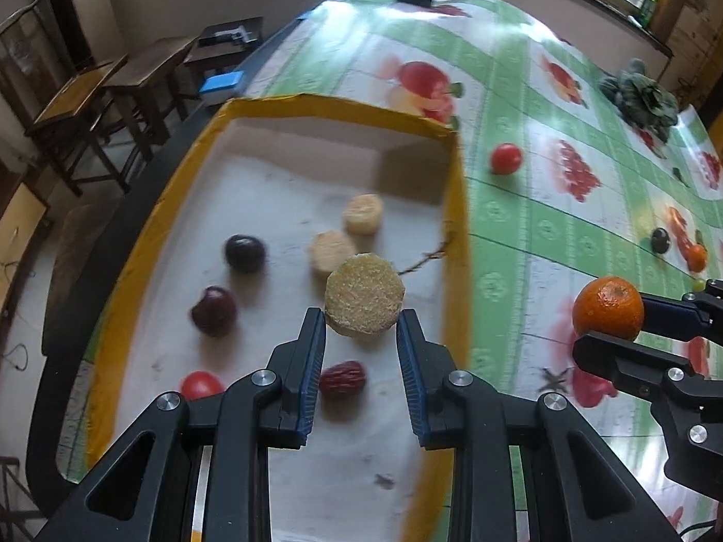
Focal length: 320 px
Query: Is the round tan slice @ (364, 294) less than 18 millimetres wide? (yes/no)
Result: No
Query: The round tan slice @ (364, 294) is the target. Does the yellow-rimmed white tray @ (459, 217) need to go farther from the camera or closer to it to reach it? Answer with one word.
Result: Closer
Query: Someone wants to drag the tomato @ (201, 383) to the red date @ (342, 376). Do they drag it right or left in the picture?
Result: Right
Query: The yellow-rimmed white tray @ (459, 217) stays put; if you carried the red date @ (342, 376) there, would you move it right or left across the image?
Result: Right
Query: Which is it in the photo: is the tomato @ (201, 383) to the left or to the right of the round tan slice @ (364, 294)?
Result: Left
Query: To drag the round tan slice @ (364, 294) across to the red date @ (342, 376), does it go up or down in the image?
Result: Down
